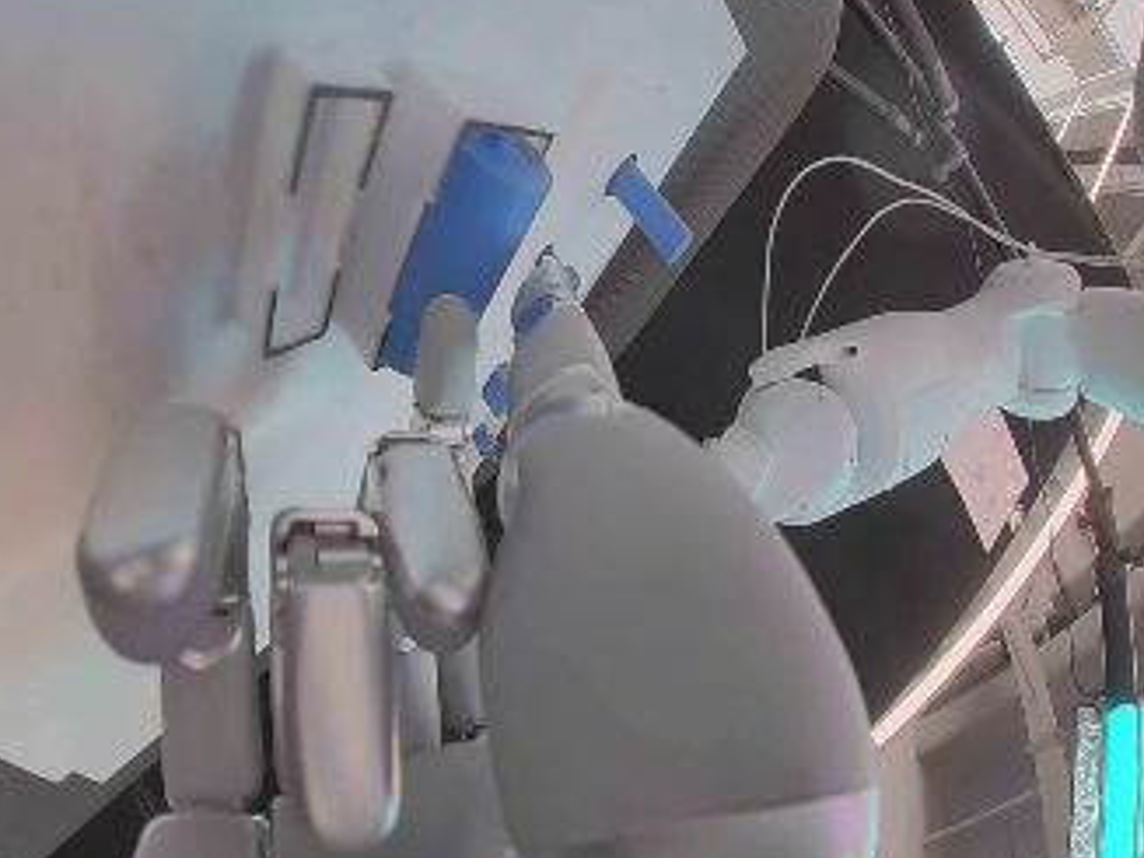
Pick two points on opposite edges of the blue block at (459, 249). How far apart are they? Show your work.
Actual size ≈ 2.5 cm
Edge pixels: (418, 230), (507, 272)
Apparent size = sqrt((507 - 418)^2 + (272 - 230)^2) = 98 px
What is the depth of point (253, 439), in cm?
14.0
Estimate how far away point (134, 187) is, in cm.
6.0
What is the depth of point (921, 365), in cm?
27.6
